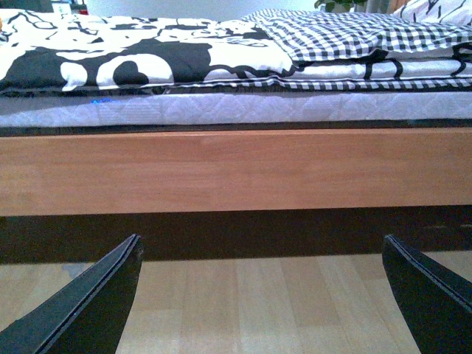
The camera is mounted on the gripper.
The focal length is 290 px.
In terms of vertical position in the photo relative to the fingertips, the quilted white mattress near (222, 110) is further up.
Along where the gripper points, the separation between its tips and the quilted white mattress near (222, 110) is 17 inches.
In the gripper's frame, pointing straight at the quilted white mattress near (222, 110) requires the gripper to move down.
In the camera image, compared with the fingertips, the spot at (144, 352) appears lower.
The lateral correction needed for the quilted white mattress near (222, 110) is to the left.
